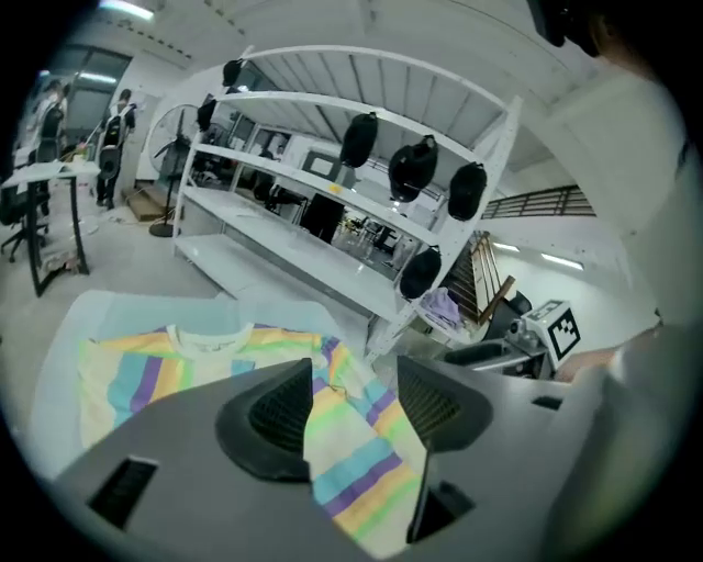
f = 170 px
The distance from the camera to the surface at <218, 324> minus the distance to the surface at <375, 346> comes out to -62.7 cm.
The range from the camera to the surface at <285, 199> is 253.6 cm.
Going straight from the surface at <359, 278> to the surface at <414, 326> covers 87.5 cm.
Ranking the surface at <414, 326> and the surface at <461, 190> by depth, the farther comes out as the surface at <414, 326>.
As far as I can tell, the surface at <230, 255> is 133.8 cm from the camera.
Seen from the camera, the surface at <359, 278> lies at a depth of 103.9 cm.
